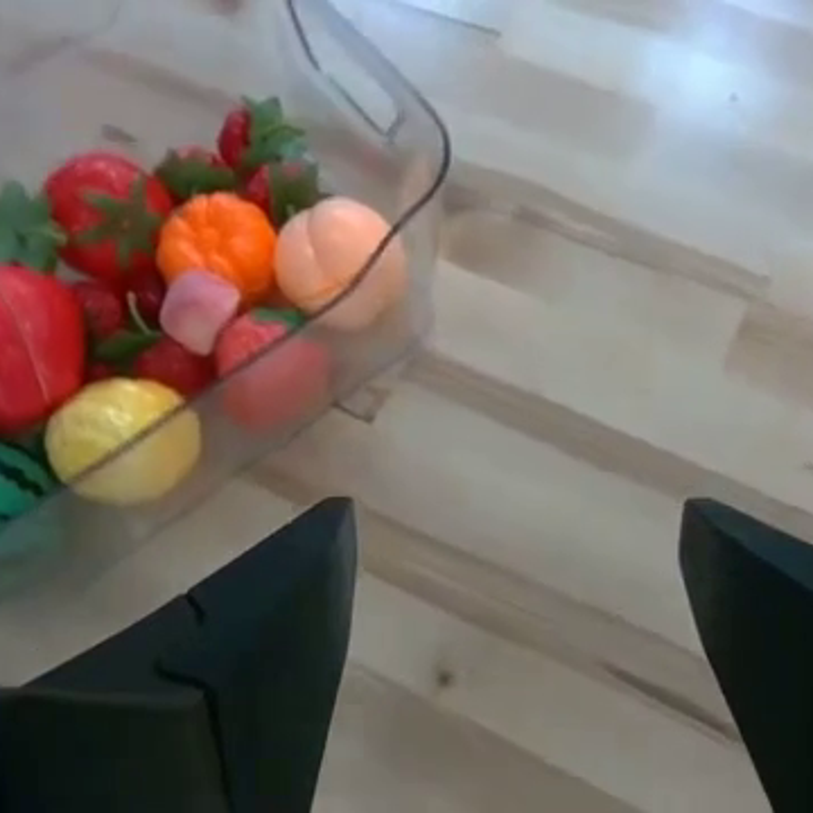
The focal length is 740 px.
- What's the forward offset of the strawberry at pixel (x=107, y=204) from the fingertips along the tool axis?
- 21.5 cm in the pointing direction.
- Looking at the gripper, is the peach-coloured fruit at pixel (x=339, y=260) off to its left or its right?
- From what I can see, left.
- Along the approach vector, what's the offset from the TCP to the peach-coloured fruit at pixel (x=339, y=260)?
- That'd be 20.0 cm.
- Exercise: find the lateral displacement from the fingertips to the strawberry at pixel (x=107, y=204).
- Something like 16.1 cm to the left.
